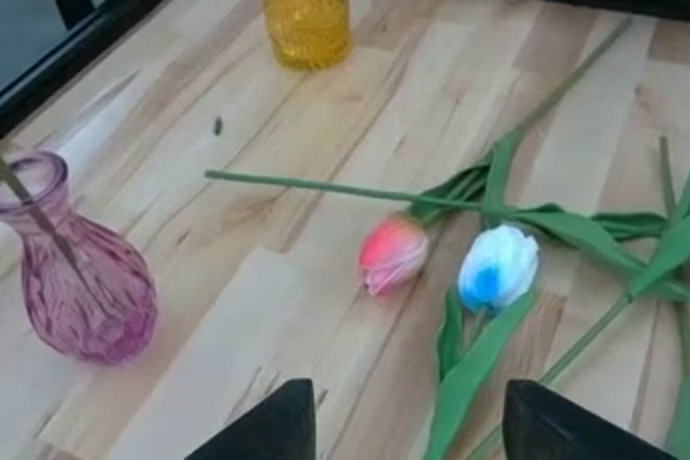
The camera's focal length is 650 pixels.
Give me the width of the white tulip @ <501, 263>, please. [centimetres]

Around 3.4 cm across.

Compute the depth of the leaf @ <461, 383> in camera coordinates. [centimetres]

29.7 cm.

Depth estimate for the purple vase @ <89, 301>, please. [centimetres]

Close to 29.5 cm.

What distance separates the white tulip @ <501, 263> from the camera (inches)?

Estimated at 12.6 in.

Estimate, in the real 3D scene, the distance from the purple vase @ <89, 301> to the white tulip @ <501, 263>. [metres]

Best guess: 0.196 m.

